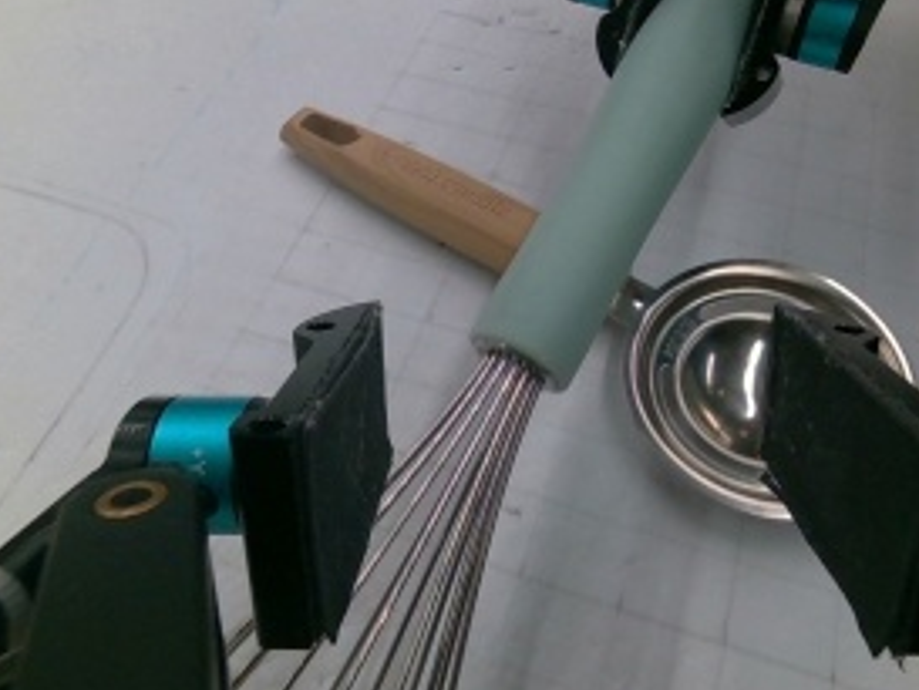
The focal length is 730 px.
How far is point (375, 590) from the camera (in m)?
0.167
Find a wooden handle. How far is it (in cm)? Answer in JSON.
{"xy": [466, 213], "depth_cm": 20.6}
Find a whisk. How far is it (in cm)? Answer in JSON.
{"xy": [371, 654], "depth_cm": 15.7}
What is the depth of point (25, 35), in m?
0.274
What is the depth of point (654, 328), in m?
0.195
